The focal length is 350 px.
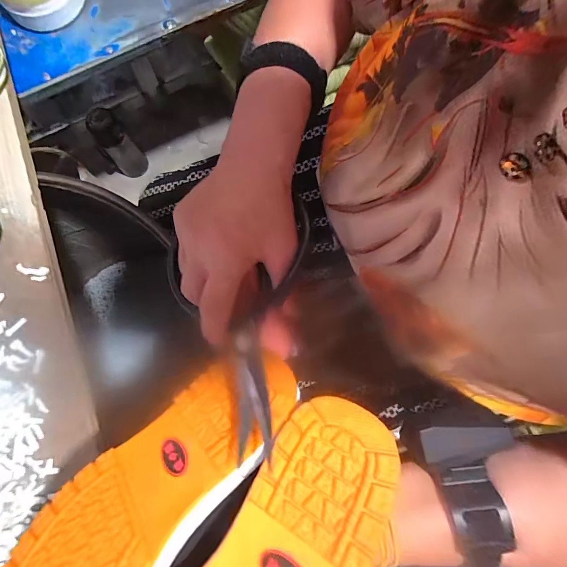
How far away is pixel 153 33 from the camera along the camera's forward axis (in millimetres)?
417

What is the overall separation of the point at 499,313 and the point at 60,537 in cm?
28.6

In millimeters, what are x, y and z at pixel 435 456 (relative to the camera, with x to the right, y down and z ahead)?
(103, 119, 261)

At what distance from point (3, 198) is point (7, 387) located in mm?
198

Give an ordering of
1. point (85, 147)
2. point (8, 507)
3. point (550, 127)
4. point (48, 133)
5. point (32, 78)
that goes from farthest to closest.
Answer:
point (85, 147), point (48, 133), point (32, 78), point (8, 507), point (550, 127)

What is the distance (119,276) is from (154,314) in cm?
14.3

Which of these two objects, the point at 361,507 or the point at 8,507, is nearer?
the point at 361,507

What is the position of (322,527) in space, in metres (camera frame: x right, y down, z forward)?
(0.019, 0.131, 0.200)

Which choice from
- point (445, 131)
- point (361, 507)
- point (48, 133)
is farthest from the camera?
point (48, 133)

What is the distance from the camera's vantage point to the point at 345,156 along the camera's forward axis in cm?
23.9

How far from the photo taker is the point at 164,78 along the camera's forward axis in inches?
35.45

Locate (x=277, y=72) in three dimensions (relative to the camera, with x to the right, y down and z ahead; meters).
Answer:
(-0.005, -0.152, 0.241)

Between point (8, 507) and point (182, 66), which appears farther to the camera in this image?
point (182, 66)

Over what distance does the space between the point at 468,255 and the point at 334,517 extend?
0.524 feet

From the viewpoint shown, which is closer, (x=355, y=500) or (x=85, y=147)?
(x=355, y=500)

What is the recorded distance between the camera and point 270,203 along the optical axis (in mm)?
228

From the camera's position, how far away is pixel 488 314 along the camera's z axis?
0.656 ft

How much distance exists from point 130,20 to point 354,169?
1.332 feet

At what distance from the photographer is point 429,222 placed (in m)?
0.21

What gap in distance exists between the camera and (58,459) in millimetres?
333

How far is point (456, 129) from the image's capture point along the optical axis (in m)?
0.18

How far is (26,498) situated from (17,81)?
0.48 meters

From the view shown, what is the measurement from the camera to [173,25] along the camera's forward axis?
16.54 inches
